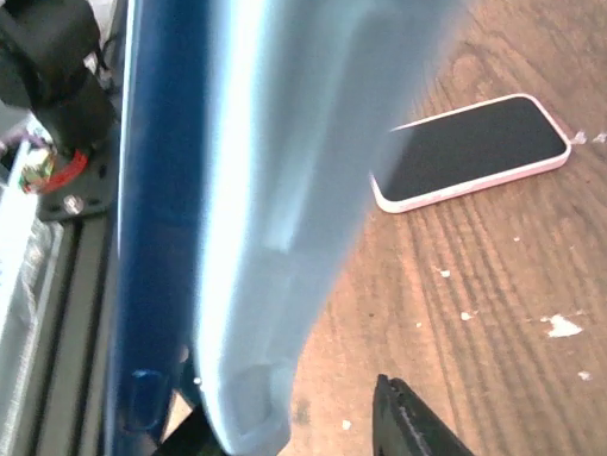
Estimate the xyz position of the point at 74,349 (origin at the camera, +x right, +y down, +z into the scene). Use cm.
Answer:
(-16.4, 8.7, 32.9)

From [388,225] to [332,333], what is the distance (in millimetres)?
94

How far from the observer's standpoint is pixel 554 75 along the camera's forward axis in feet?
1.34

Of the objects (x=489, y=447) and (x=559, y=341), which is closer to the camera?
(x=489, y=447)

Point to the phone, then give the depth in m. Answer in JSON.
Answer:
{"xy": [474, 151], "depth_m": 0.357}

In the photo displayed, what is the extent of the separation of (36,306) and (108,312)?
0.06 metres

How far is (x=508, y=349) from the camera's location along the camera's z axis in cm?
28.2

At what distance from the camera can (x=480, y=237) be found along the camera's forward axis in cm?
32.9

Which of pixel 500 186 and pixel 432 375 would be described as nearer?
pixel 432 375

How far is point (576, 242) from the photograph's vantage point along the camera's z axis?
0.32m

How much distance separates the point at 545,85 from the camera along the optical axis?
0.40 metres

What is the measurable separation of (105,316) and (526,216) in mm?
317

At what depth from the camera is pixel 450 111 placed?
38.4 cm

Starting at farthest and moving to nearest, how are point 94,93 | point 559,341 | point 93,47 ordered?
point 94,93
point 93,47
point 559,341

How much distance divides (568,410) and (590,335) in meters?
0.05

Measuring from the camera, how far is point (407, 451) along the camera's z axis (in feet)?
0.23

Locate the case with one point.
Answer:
(285, 168)

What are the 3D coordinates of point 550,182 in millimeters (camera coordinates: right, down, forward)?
(185, -34, 346)

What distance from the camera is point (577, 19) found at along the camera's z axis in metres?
0.44
